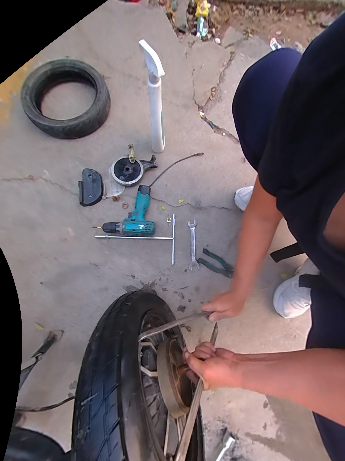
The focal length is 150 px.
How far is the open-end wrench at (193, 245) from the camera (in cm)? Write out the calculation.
Edge pixels: (191, 222), (192, 271)
Actual size across the line of sight ≈ 18.7 cm
Size in pixels = sqrt((192 - 191)^2 + (271 - 222)^2) = 49 px
Distance = focal length * actual size / size in pixels = 150 * 18.7 / 49 = 57.2 cm
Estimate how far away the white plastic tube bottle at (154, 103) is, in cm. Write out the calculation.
Edge pixels: (145, 40), (159, 153)
Actual size across the line of sight ≈ 39.1 cm
Size in pixels = sqrt((159 - 145)^2 + (153 - 40)^2) = 114 px
Distance = focal length * actual size / size in pixels = 150 * 39.1 / 114 = 51.4 cm
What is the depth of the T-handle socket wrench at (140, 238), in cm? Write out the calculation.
Edge pixels: (94, 237), (174, 216)
Actual size across the line of sight ≈ 31.5 cm
Size in pixels = sqrt((174 - 94)^2 + (237 - 216)^2) = 83 px
Distance = focal length * actual size / size in pixels = 150 * 31.5 / 83 = 56.9 cm
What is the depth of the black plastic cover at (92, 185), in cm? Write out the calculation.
Edge pixels: (89, 168), (91, 206)
Actual size across the line of sight ≈ 14.9 cm
Size in pixels = sqrt((91 - 89)^2 + (206 - 168)^2) = 38 px
Distance = focal length * actual size / size in pixels = 150 * 14.9 / 38 = 58.8 cm
